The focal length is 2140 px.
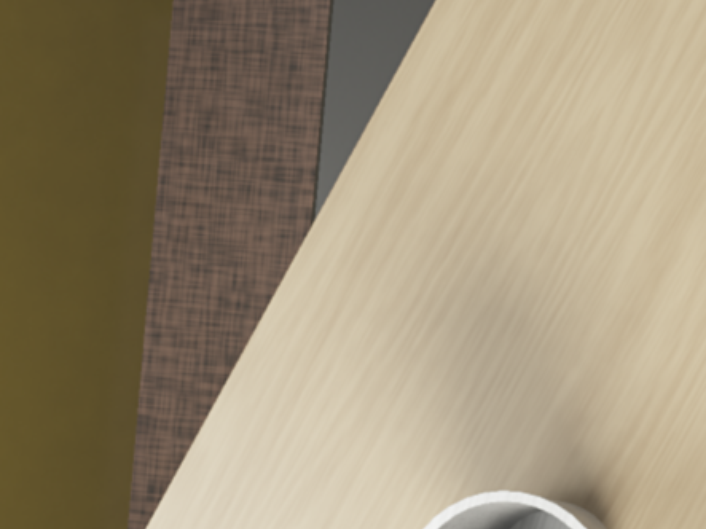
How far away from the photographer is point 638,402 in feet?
2.557

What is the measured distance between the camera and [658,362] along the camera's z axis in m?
0.778

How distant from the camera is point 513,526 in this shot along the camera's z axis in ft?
2.572

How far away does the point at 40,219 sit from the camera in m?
1.492

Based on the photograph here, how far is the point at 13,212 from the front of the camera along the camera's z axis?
4.742 feet

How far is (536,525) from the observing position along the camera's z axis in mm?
782
